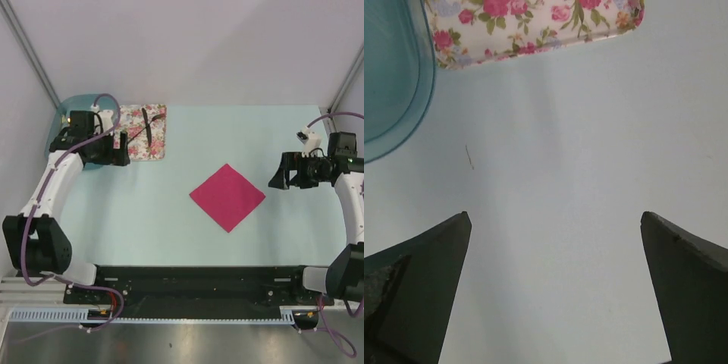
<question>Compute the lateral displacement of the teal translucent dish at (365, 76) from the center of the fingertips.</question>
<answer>Taken left-right from the claw, the teal translucent dish at (365, 76) is located 179mm left.</answer>
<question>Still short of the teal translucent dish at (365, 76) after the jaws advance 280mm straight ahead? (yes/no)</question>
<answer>no</answer>
